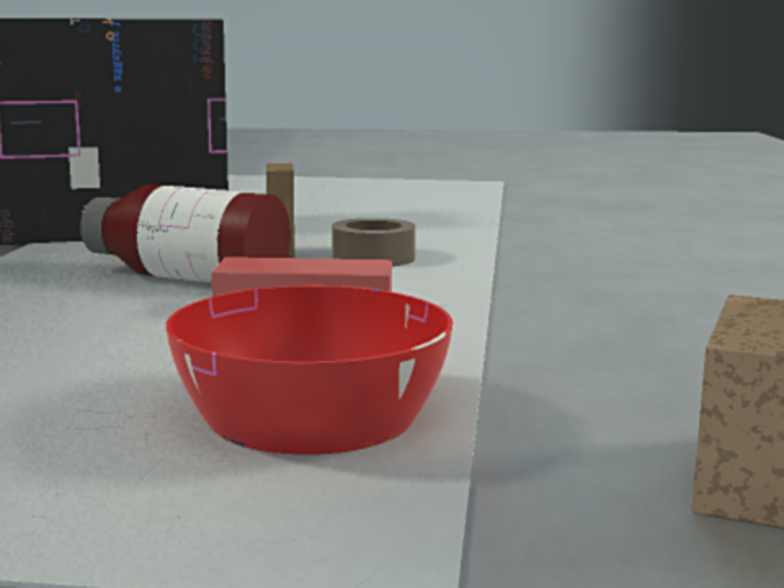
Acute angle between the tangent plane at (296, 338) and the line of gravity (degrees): 23
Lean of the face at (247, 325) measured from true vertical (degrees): 17
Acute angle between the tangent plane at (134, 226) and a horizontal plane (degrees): 74
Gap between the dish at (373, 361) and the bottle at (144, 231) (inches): 4.5
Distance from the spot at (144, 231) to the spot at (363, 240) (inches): 4.7
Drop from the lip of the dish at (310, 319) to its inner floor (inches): 1.2
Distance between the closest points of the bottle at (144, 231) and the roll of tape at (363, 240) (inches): 1.7
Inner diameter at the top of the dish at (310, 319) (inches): 3.6
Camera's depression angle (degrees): 14
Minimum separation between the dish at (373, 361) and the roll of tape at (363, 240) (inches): 7.1
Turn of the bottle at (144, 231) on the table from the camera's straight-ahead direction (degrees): 67
